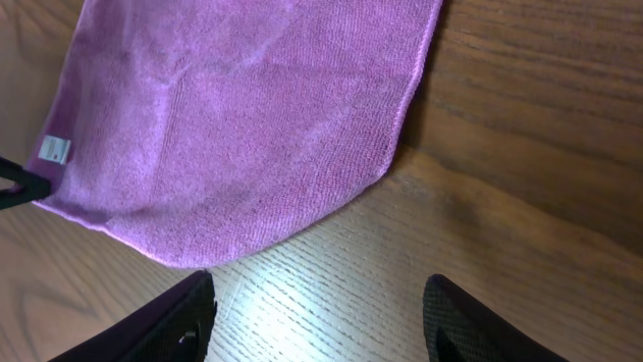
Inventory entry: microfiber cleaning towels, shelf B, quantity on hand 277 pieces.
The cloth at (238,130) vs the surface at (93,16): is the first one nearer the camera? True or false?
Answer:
true
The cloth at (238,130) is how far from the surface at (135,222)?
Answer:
0.103 meters
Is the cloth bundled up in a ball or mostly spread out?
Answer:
The cloth is mostly spread out, with a few soft wrinkles.
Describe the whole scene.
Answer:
A purple cloth with a small pale tag on its left edge lies on a brown wood-grain surface. Two dark gripper fingers reach in from the bottom of the picture, and another dark pointed object touches the cloth at the left edge.
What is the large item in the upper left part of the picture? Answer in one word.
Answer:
Cloth
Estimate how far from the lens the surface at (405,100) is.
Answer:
0.167 meters
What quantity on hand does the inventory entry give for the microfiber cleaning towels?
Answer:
The entry gives a quantity on hand of 277 pieces.
